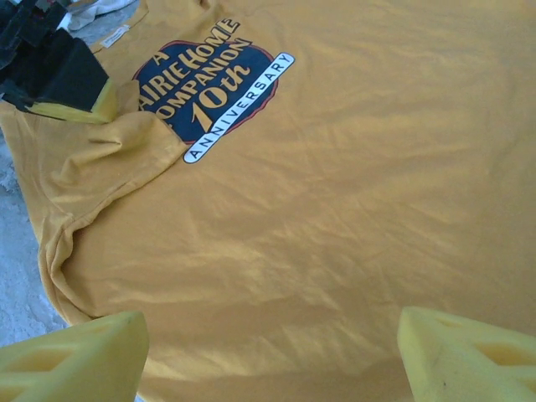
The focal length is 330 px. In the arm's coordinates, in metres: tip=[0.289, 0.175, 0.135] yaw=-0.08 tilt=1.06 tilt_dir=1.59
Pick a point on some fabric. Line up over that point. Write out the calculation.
Fabric: pixel (363, 190)
Going straight down, the gripper lands at: (307, 376)
Error right in the image ≈ 0.053 m
Error up in the image ≈ 0.124 m
Image right, in the arm's axes = (cos(yaw), sin(yaw)) = (cos(-0.08), sin(-0.08)) = (0.997, -0.080)
Image up, in the arm's axes = (-sin(yaw), cos(yaw)) = (0.080, 0.997)
Move = error right × image right + error up × image up = 0.053 × (0.997, -0.080) + 0.124 × (0.080, 0.997) = (0.063, 0.119) m
Goal = tip + move = (0.289, 0.175) + (0.063, 0.119) = (0.352, 0.294) m
Length of the move = √(0.063² + 0.119²) = 0.135 m
Lined up before moving (within 0.02 m)? 0.135 ≥ 0.02, so no
